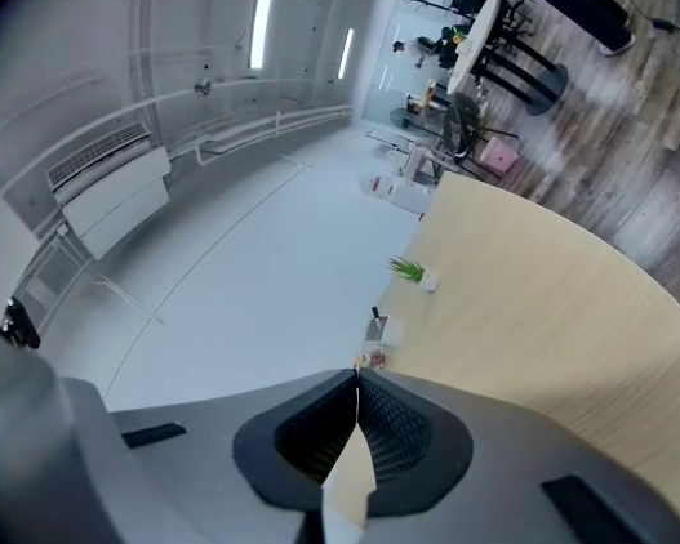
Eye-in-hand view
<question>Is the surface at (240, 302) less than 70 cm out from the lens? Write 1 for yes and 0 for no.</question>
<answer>0</answer>
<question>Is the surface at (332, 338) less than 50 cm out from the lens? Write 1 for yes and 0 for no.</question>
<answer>0</answer>
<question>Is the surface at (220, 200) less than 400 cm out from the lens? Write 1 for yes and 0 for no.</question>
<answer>1</answer>
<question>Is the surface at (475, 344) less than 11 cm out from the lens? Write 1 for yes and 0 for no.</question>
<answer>0</answer>
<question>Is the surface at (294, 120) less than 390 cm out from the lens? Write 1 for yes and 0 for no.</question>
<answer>1</answer>
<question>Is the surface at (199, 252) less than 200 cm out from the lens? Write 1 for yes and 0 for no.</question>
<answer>1</answer>
